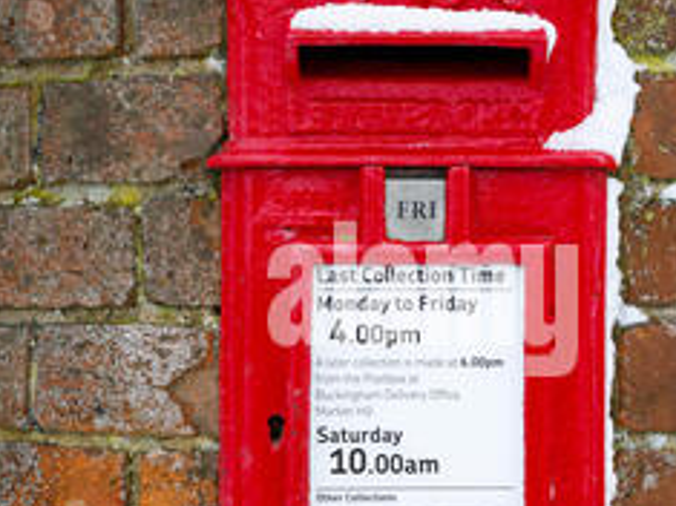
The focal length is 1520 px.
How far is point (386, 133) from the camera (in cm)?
86.1
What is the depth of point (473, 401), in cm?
86.8
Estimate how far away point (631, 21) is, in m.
0.911
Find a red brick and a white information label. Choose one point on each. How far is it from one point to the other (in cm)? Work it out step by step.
Red brick: pixel (130, 127), depth ≈ 91.3 cm
White information label: pixel (418, 435), depth ≈ 86.8 cm
Offset in the image plane ≈ 25.1 cm
Depth offset = 91.3 − 86.8 = 4.5 cm
Distance = √(offset in the image plane² + depth offset²) = √(25.1² + 4.5²) = 25.5 cm
